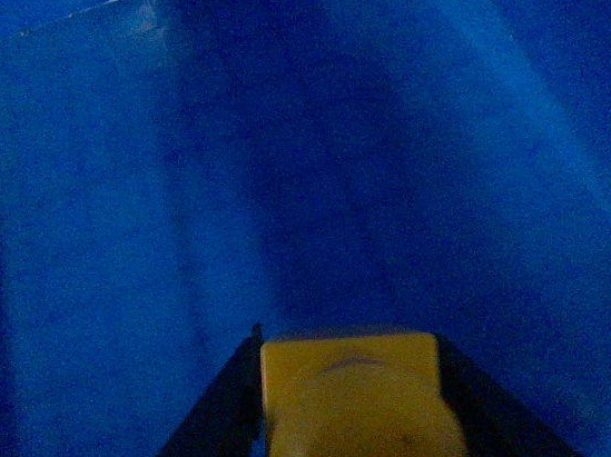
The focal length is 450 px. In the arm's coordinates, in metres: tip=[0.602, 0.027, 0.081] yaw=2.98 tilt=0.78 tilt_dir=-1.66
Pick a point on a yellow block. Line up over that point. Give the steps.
Yellow block: at (358, 423)
Where the gripper would land: (342, 359)
Error right in the picture ~ 0.002 m
Error up in the picture ~ -0.011 m
Picture right, in the arm's axes = (cos(yaw), sin(yaw)) = (cos(2.98), sin(2.98)) = (-0.987, 0.161)
Picture up, in the arm's axes = (-sin(yaw), cos(yaw)) = (-0.161, -0.987)
Move = error right * picture right + error up * picture up = 0.002 * (-0.987, 0.161) + (-0.011) * (-0.161, -0.987) = (0.000, 0.011) m
Goal = tip + move = (0.602, 0.027) + (0.000, 0.011) = (0.602, 0.038) m
Length of the move = sqrt(0.000**2 + 0.011**2) = 0.011 m
Lined up before the move (within 0.02 m)? 0.011 < 0.02, so yes
